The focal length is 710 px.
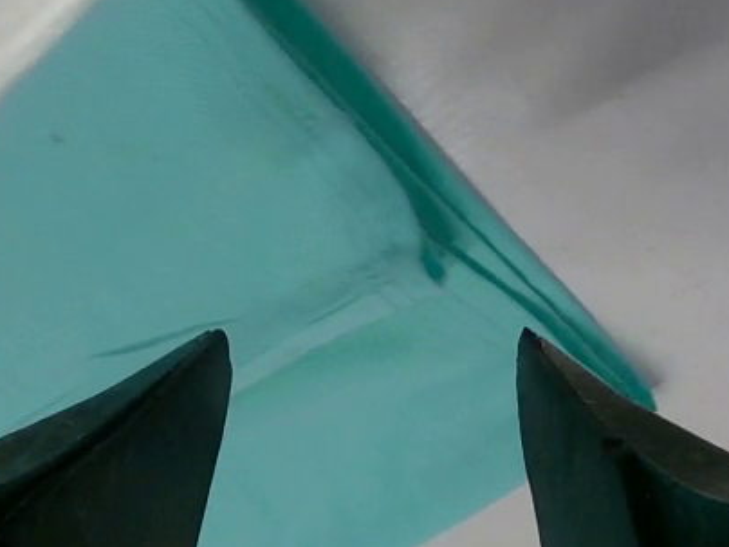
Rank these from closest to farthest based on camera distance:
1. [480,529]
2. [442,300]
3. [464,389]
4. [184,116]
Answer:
[184,116] → [442,300] → [464,389] → [480,529]

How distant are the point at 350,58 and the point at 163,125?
0.178ft

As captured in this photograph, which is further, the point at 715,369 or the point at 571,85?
the point at 715,369

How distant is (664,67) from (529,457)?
10.0 centimetres

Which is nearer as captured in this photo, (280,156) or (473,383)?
(280,156)

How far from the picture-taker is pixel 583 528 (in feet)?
0.31

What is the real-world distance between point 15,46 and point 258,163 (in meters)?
0.07

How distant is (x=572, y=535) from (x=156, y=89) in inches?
5.76

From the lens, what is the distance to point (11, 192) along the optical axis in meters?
0.21

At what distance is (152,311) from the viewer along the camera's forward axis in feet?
0.75

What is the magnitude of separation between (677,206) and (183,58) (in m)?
0.14

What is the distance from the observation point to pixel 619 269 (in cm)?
20.2

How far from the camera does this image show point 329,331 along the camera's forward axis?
0.23m

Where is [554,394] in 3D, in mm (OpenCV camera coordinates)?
(30, 19, 112)

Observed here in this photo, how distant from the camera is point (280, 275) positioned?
0.21 meters

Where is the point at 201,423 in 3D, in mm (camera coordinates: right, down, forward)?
(-29, 27, 130)

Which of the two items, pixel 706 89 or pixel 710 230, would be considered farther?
pixel 710 230

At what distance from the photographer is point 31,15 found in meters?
0.18

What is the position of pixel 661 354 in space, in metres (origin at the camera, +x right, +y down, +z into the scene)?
(0.093, 0.026, 0.219)

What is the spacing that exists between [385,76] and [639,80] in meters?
0.06

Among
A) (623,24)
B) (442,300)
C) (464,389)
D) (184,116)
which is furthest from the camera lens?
(464,389)

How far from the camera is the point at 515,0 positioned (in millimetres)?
163

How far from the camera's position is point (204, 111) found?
18.7 cm
